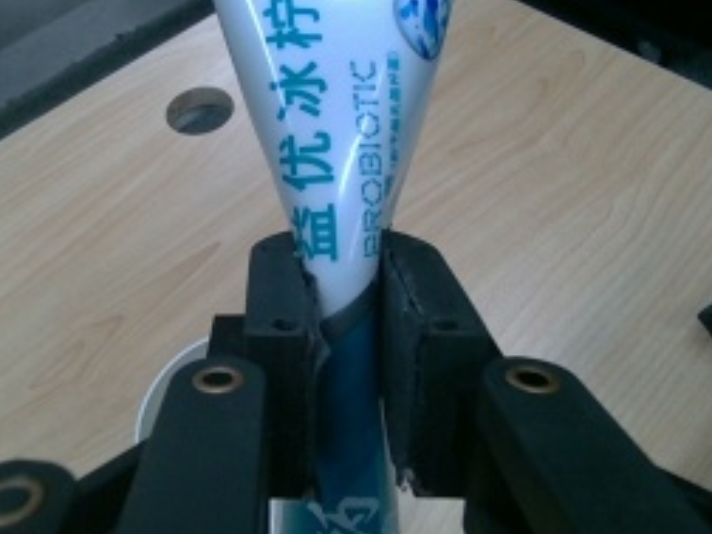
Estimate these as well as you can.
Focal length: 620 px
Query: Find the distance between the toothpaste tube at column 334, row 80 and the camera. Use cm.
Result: 8.2 cm
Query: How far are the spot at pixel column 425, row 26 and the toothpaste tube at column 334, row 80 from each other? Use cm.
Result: 1.4 cm
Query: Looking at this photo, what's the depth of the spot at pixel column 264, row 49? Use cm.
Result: 8.0 cm
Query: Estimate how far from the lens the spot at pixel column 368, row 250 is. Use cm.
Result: 9.3 cm
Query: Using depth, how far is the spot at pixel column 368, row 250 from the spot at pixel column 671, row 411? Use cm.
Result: 27.5 cm
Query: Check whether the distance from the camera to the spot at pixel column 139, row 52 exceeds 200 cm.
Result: no
